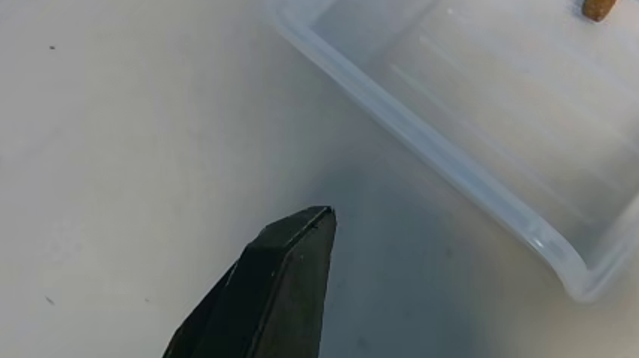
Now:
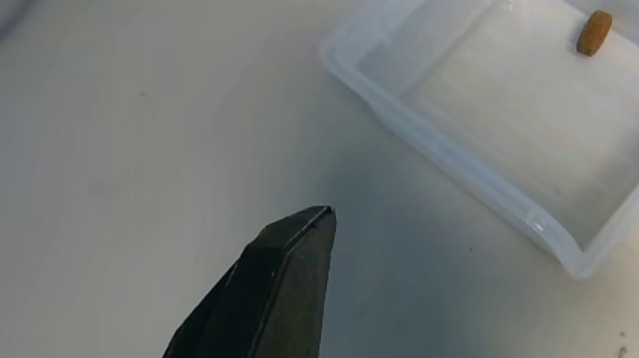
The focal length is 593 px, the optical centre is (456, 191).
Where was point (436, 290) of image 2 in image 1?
[406, 301]
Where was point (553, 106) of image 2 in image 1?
[551, 81]
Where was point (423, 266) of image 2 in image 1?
[391, 271]
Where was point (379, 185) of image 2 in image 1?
[340, 170]
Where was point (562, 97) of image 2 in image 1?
[562, 70]
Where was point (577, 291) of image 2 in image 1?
[575, 307]
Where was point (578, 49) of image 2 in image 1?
[584, 13]
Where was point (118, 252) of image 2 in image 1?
[17, 243]
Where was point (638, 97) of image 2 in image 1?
out of view
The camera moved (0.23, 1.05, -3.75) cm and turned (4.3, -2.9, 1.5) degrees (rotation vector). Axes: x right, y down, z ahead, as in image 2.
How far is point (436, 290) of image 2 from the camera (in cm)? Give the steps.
Match in image 1: (406, 301)
Lens distortion: small
Corrected for the turn = (406, 301) rotated by (-4.3, 2.9, -1.5) degrees = (439, 348)
Shift in y = 348 − 290 = 58 px
Pixels from centre = 348 − 191 = 157 px
Depth = (focal length × move down − pixels from centre × move ahead) / shift = (593 × 1.05 − 157 × (-3.75)) / 58 = (622.65 − (-588.75)) / 58 = 1211.4 / 58 = 20.9 cm
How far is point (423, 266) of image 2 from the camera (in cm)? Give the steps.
Match in image 1: (391, 271)
Lens distortion: small
Corrected for the turn = (391, 271) rotated by (-4.3, 2.9, -1.5) degrees = (423, 318)
Shift in y = 318 − 266 = 52 px
Pixels from centre = 318 − 191 = 127 px
Depth = (focal length × move down − pixels from centre × move ahead) / shift = (593 × 1.05 − 127 × (-3.75)) / 52 = (622.65 − (-476.25)) / 52 = 1098.9 / 52 = 21.1 cm
